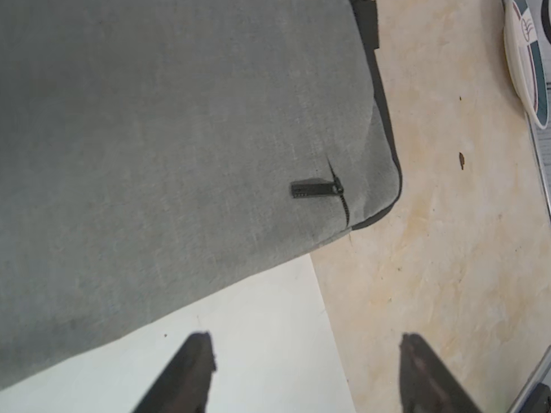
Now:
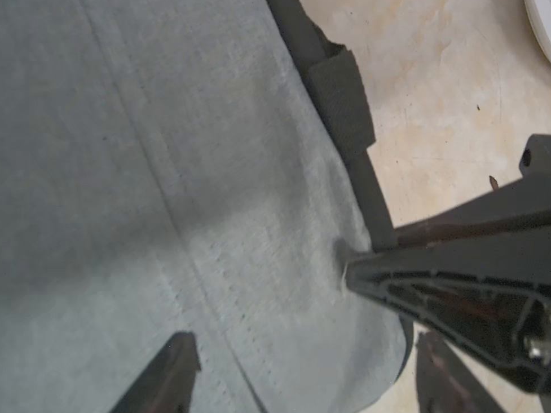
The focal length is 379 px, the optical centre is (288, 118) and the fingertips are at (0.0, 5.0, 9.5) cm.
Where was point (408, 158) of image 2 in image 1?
[407, 112]
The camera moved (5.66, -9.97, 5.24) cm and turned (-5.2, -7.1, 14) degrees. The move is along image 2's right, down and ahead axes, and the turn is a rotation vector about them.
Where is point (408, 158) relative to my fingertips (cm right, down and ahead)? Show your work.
Match in image 1: (407, 112)
Lens distortion: small
Corrected for the turn = (407, 112) rotated by (5.2, 7.1, -14) degrees = (452, 40)
Parallax in y = 40 - 158 = -118 px
Pixels from centre = 40 - 118 = -78 px
Depth = (focal length * move down - pixels from centre * move ahead) / parallax = (379 * (-9.97) - (-78) * 5.24) / (-118) = (-3778.63 - (-408.72)) / (-118) = -3369.91 / (-118) = 28.6 cm
Right of the camera ≈ 9.1 cm
Down from the camera ≈ 2.8 cm
Offset = (right, down, depth) - fingertips = (9.1, 2.8, 28.6) - (0.0, 5.0, 9.5) = (9.1, -2.2, 19.1) cm
If I closed now, would that point be between the fingertips? no
